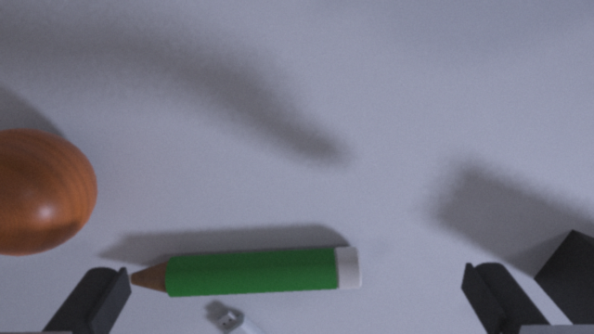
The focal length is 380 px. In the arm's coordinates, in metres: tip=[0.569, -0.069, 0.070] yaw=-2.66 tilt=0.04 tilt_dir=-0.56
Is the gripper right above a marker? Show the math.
Marker: pixel (253, 273)
Going straight down, the gripper lands at: (297, 217)
Offset right in the image ≈ -0.016 m
Offset up in the image ≈ -0.016 m
Image right, in the arm's axes = (cos(yaw), sin(yaw)) = (cos(-2.66), sin(-2.66)) = (-0.886, -0.463)
Image up, in the arm's axes = (-sin(yaw), cos(yaw)) = (0.463, -0.886)
Move = offset right × image right + offset up × image up = -0.016 × (-0.886, -0.463) + (-0.016) × (0.463, -0.886) = (0.007, 0.022) m
Goal = tip + move = (0.569, -0.069) + (0.007, 0.022) = (0.576, -0.047) m
Distance to move = √(0.007² + 0.022²) = 0.023 m
Lined up (within 0.02 m)? 0.023 ≥ 0.02, so no
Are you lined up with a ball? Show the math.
Ball: pixel (42, 191)
Going straight down, the gripper lands at: (297, 217)
Offset right in the image ≈ -0.076 m
Offset up in the image ≈ 0.028 m
Image right, in the arm's axes = (cos(yaw), sin(yaw)) = (cos(-2.66), sin(-2.66)) = (-0.886, -0.463)
Image up, in the arm's axes = (-sin(yaw), cos(yaw)) = (0.463, -0.886)
Move = offset right × image right + offset up × image up = -0.076 × (-0.886, -0.463) + 0.028 × (0.463, -0.886) = (0.080, 0.010) m
Goal = tip + move = (0.569, -0.069) + (0.080, 0.010) = (0.649, -0.059) m
Distance to move = √(0.080² + 0.010²) = 0.081 m
Lined up (within 0.02 m)? 0.081 ≥ 0.02, so no
